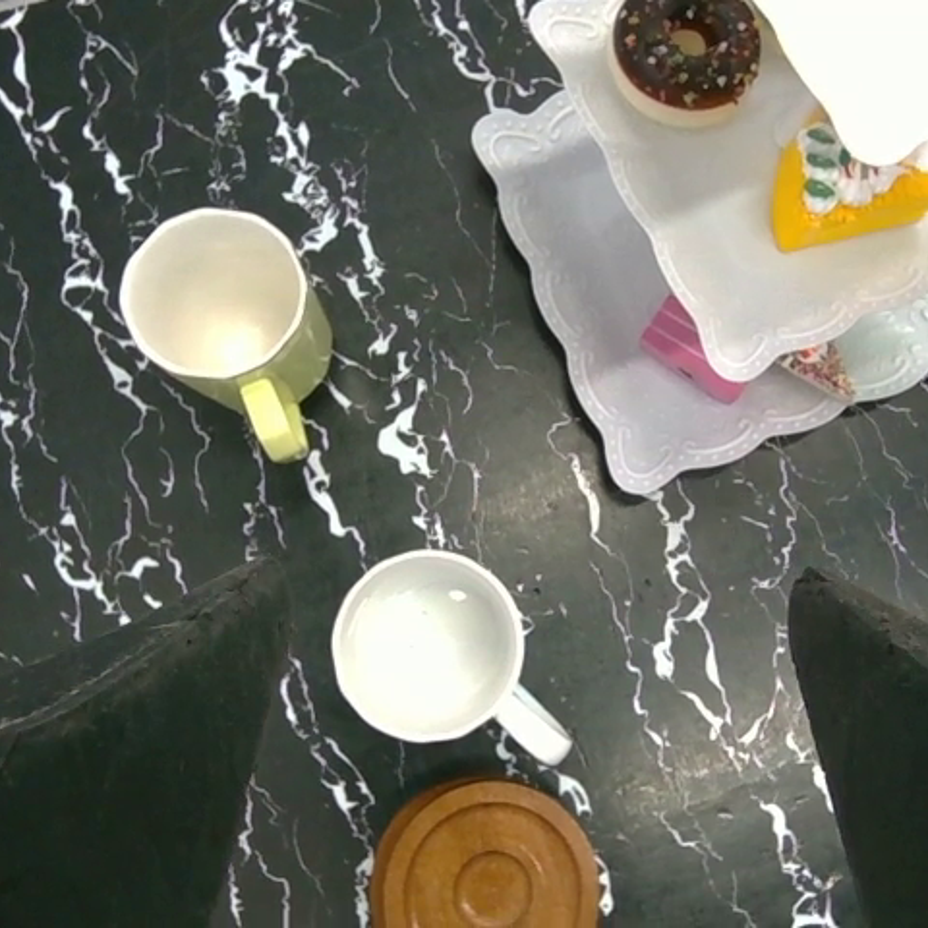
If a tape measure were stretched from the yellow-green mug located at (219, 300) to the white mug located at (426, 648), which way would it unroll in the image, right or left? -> Right.
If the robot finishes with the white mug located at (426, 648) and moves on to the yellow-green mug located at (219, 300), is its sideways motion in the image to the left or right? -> Left.
